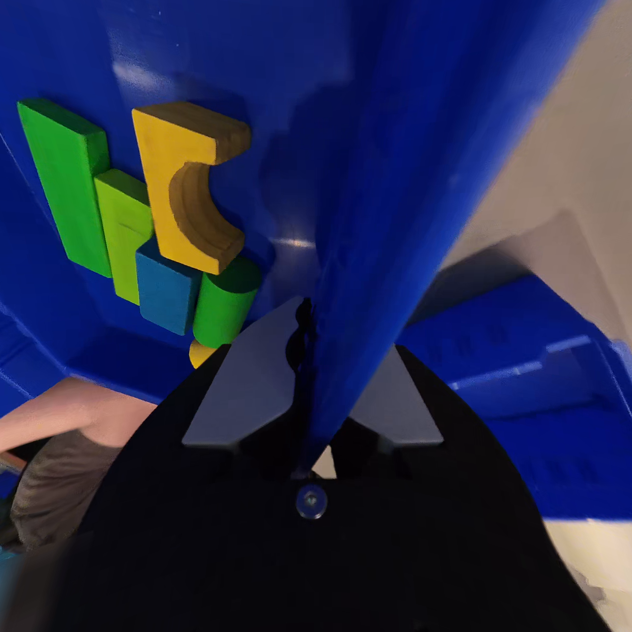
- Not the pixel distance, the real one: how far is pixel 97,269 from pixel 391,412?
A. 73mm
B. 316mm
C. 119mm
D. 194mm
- D
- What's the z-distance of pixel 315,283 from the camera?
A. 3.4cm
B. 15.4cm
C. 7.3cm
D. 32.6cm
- B
